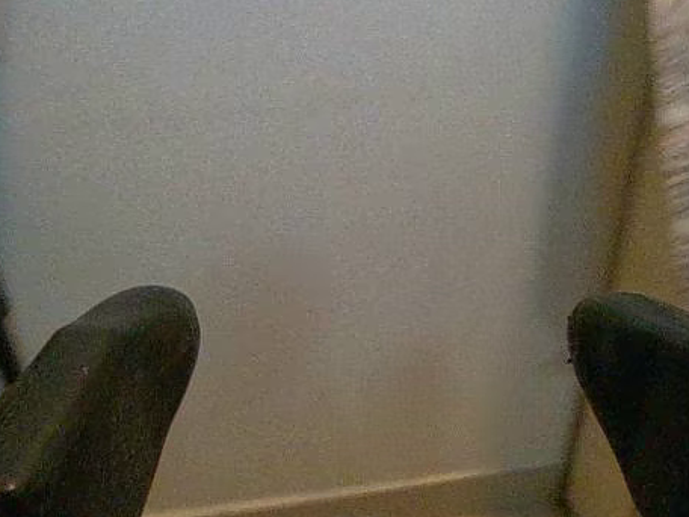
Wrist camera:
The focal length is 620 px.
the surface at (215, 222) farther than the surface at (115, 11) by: 116 mm
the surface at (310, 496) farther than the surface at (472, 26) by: 306 mm
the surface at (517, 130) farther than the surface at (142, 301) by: 555 mm
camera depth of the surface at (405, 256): 711 mm
